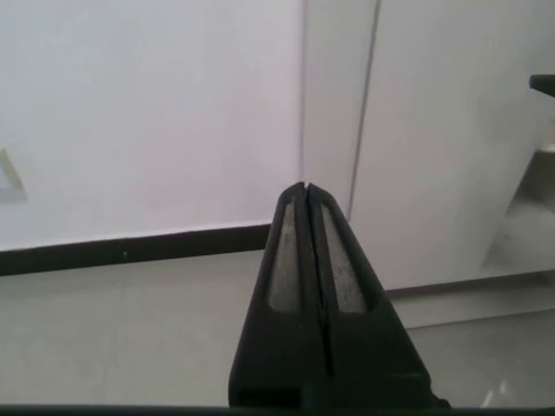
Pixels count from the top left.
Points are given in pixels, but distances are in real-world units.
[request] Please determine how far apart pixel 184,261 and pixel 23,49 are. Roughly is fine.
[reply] ~388 mm
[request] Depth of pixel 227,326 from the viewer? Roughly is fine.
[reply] ~582 mm
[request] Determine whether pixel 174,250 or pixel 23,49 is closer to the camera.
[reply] pixel 23,49
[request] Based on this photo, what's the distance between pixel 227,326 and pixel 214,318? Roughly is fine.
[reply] ~25 mm
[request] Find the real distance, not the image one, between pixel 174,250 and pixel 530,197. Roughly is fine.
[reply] ~616 mm
